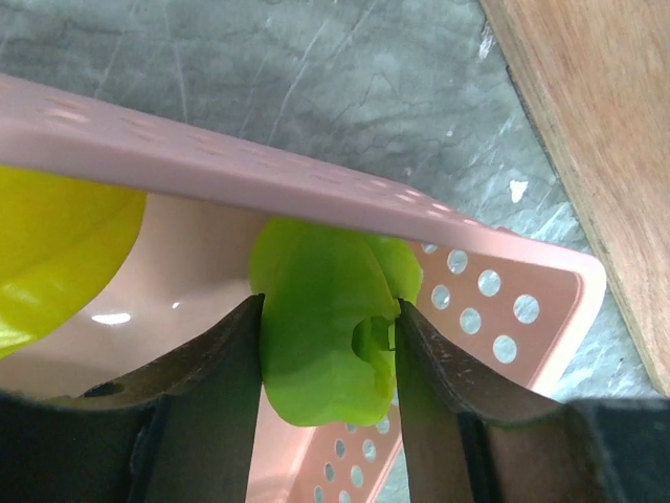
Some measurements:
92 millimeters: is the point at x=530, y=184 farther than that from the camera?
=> Yes
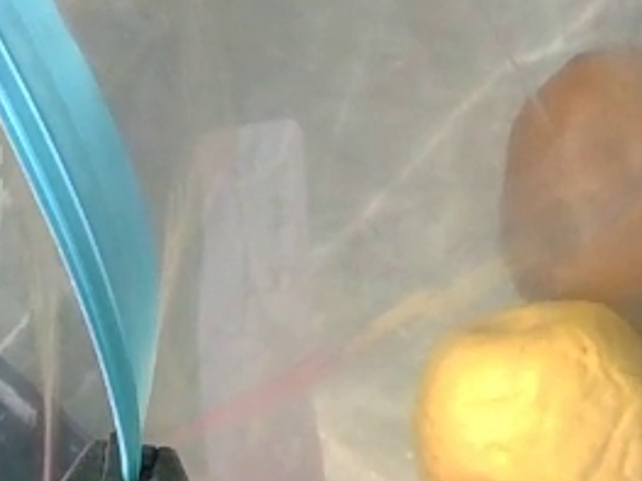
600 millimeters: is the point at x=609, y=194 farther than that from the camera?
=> No
